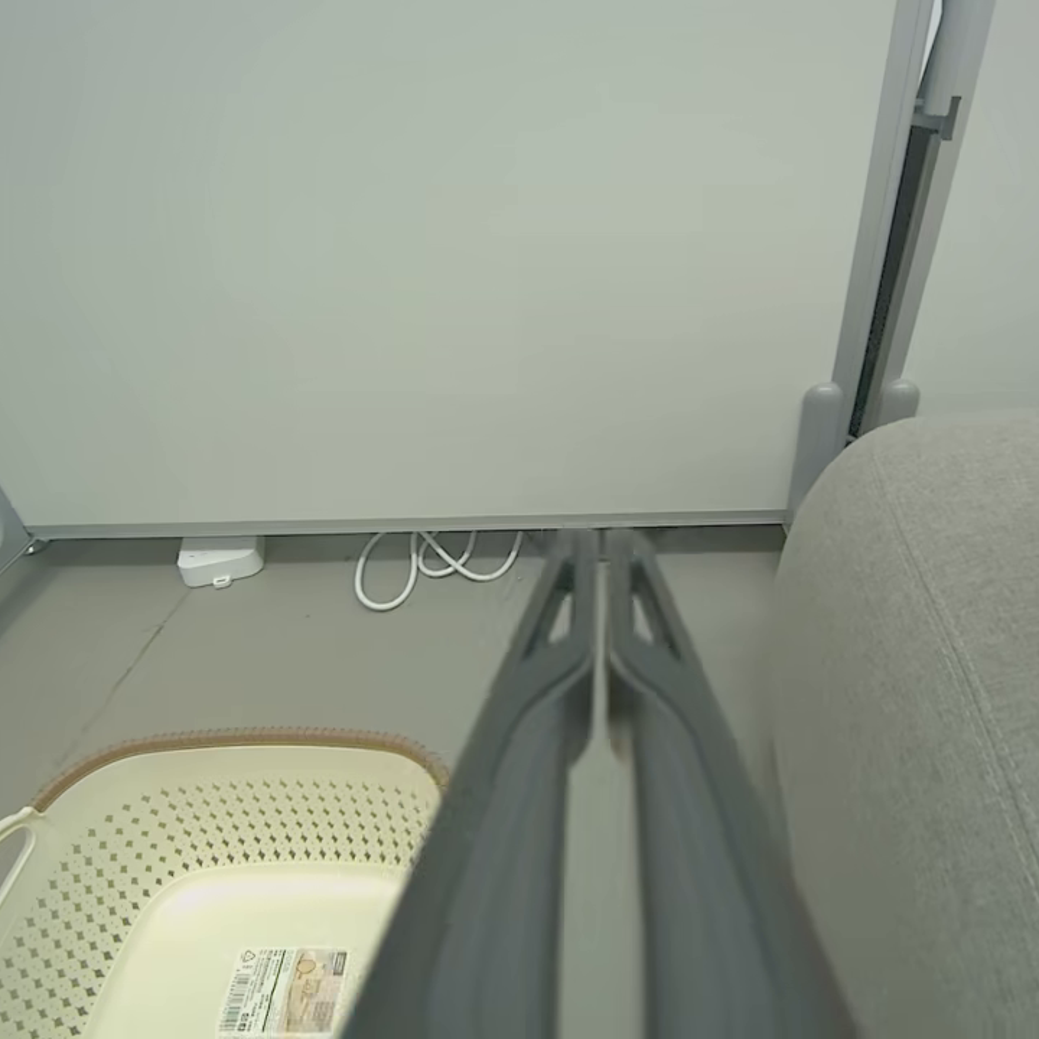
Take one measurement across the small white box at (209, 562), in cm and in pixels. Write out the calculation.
Real size ≈ 9.7 cm
Endpoints: (178, 563), (263, 561)
Size in pixels = √((263 - 178)² + (563 - 561)²) = 85 px
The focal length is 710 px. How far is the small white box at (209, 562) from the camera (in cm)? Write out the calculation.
Depth = focal length · real size / size in pixels = 710 · 9.7 / 85 = 81.0 cm
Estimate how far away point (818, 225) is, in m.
0.622
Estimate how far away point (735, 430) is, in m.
0.748
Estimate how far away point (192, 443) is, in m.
0.755
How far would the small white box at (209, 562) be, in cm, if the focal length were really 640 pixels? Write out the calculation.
Depth = focal length · real size / size in pixels = 640 · 9.7 / 85 = 73.0 cm
